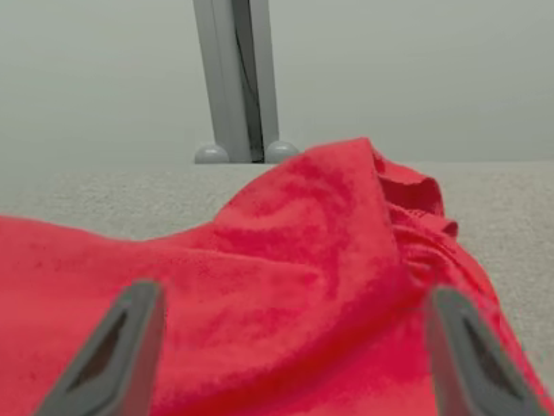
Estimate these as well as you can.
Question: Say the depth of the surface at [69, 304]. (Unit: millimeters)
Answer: 224

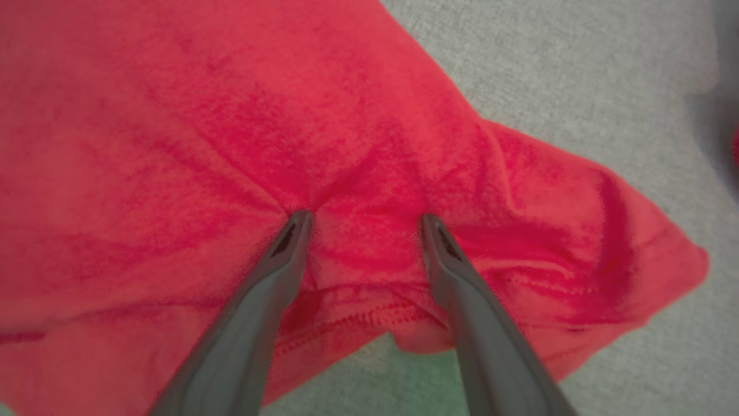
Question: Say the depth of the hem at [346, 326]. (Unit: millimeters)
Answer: 95

